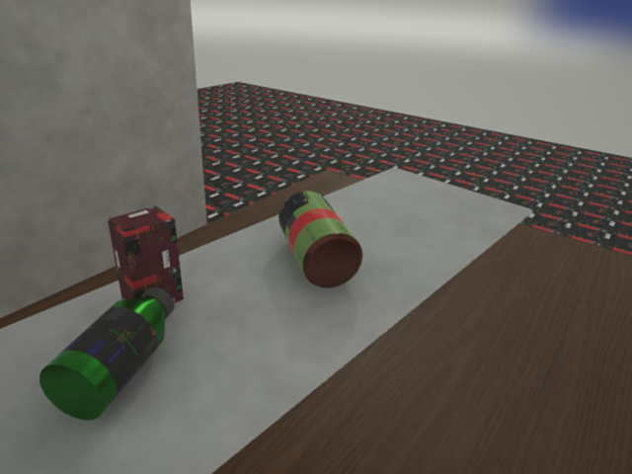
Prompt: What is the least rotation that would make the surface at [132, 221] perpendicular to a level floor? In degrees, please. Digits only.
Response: 90

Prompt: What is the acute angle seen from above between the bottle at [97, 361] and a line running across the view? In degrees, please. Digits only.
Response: 75

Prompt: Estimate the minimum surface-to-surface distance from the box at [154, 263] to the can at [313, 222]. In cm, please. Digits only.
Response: 12.1

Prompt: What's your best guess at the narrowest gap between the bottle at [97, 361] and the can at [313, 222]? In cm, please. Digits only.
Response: 13.2

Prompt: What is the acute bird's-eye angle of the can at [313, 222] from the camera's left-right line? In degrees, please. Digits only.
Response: 73

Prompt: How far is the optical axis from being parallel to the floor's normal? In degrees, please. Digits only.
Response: 62

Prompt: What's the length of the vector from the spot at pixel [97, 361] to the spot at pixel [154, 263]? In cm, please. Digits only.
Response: 12.4

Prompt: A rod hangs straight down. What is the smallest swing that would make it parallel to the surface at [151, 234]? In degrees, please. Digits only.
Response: 0

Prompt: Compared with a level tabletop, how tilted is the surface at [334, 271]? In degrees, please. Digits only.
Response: 90

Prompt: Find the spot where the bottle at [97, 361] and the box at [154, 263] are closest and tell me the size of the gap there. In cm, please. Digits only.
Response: 0.9

